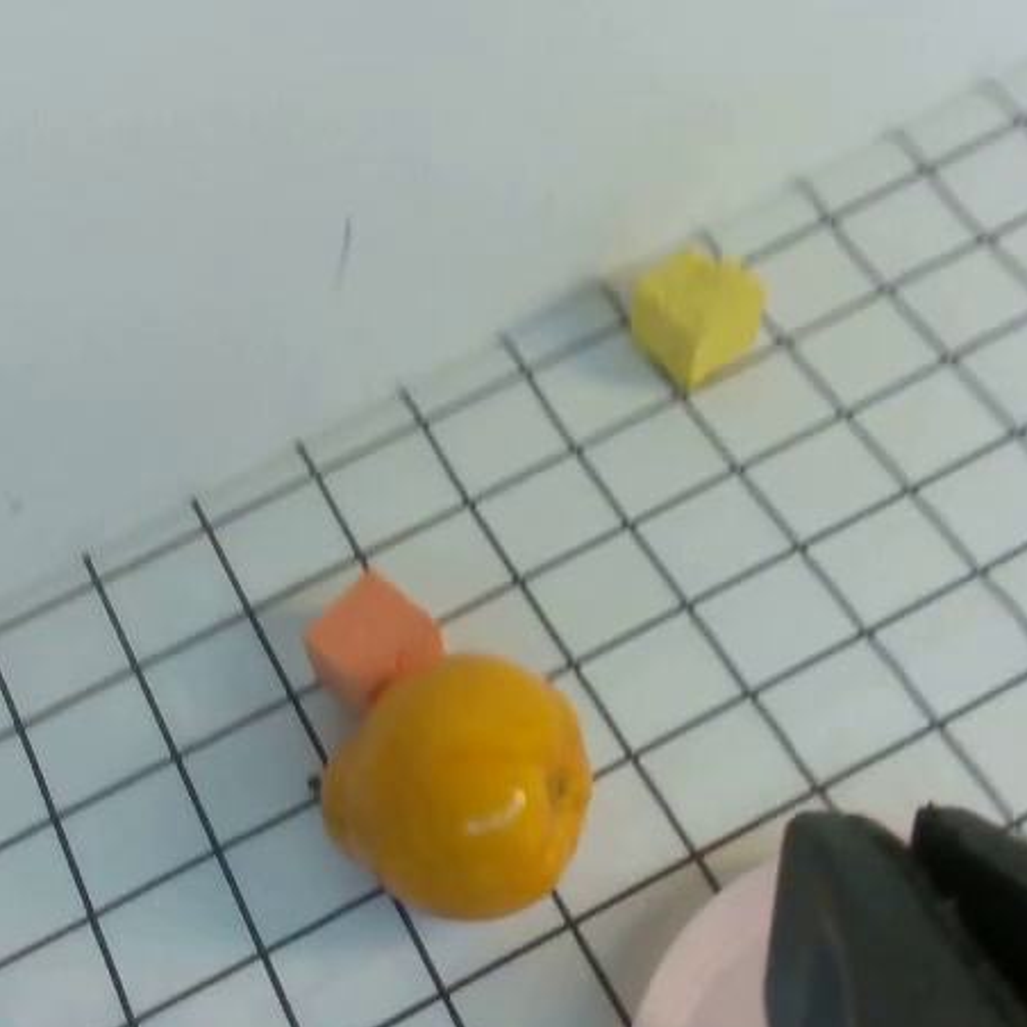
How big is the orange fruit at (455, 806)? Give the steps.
True size: about 7.9 cm
Opposite edges: (389, 891), (548, 687)
Size in the image = sqrt((548 - 389)^2 + (891 - 687)^2) = 259 px
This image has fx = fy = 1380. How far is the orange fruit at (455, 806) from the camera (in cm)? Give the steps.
Depth = focal length * true size / size in the image = 1380 * 7.9 / 259 = 42.1 cm
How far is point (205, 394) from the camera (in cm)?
50.7
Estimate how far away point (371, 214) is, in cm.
47.7
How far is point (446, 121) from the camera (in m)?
0.46
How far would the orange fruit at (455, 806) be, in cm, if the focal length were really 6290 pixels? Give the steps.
Depth = focal length * true size / size in the image = 6290 * 7.9 / 259 = 191.9 cm
